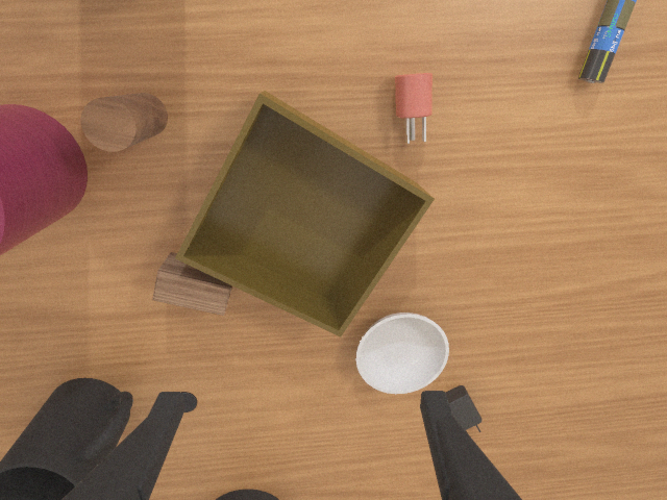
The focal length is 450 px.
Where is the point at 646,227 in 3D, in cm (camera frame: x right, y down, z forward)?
(27.8, -2.0, 39.8)

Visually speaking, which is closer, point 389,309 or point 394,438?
point 389,309

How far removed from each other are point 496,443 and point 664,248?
253mm

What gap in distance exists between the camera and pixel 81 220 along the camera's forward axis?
355 mm

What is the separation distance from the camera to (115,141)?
26.7 centimetres

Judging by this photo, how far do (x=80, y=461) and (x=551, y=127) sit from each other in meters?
0.447

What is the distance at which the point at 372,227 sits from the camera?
1.226 feet

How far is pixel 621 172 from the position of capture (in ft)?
1.236

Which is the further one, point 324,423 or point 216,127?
point 324,423

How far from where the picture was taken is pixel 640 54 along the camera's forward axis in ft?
1.126

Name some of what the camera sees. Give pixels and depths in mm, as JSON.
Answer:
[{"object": "mug", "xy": [65, 440], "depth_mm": 343}, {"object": "battery", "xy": [606, 40], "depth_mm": 321}, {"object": "coin", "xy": [190, 401], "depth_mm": 424}, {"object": "bowl", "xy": [402, 353], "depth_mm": 421}, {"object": "charger", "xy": [414, 101], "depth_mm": 314}, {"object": "cylinder", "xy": [123, 120], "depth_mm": 263}]

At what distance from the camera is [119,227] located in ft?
1.179

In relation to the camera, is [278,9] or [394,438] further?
[394,438]

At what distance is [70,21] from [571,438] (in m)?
0.592

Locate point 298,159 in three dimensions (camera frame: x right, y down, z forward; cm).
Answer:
(-2.7, -7.0, 34.8)

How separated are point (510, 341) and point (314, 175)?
24.8 cm

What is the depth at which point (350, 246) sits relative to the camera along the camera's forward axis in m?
0.378

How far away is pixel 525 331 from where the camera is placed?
428 millimetres
